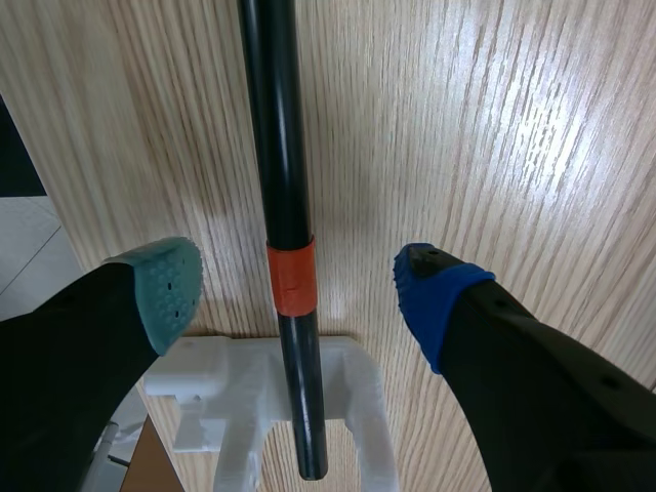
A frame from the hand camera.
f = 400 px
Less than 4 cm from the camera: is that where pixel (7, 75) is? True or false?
False
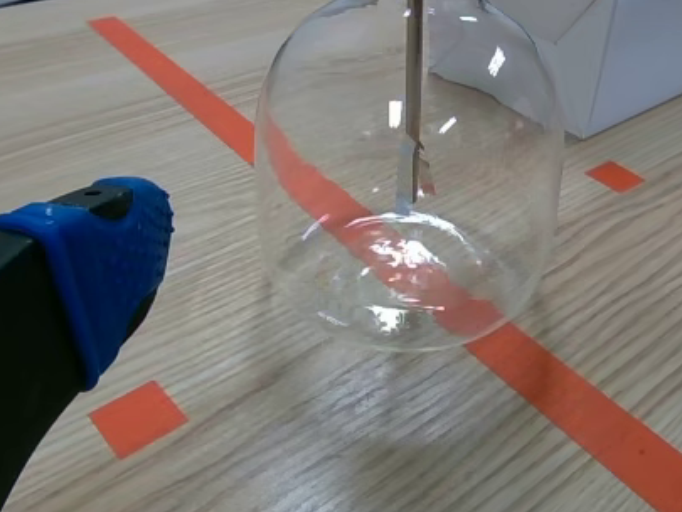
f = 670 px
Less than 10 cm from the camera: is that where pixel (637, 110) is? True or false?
False
